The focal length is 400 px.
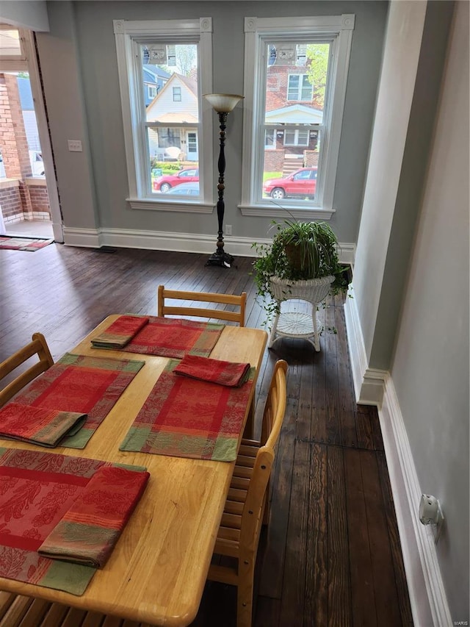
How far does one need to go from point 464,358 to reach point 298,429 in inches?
43.4

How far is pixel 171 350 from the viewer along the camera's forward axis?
1457 mm

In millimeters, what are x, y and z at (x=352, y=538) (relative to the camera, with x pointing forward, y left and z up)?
(1552, -450, -864)

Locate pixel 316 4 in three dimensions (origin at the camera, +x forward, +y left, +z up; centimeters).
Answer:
(383, -78, 293)

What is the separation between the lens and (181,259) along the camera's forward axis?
15.6ft

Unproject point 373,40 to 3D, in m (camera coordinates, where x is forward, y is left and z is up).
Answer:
(3.85, -1.32, 2.60)

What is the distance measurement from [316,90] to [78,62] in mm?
2580

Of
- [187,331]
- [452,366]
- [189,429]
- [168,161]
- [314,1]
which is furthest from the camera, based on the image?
[168,161]

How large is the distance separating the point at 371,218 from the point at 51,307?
2.68m

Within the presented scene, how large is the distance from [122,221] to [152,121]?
1.23 meters

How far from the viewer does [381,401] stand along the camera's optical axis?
7.31ft

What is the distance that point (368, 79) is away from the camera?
3.97 meters

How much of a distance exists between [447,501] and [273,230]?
12.7 ft

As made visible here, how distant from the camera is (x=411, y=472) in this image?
5.19ft

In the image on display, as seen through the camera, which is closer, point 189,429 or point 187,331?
point 189,429

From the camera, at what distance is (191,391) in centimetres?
122

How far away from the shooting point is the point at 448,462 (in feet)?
3.99

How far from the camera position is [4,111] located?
6016 millimetres

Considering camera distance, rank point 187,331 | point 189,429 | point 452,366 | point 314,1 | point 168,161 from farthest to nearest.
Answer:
1. point 168,161
2. point 314,1
3. point 187,331
4. point 452,366
5. point 189,429

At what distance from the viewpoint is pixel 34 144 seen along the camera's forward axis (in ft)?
21.0

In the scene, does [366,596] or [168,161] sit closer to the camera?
[366,596]

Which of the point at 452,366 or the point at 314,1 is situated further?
the point at 314,1

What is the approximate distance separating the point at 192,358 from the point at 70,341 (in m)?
1.86
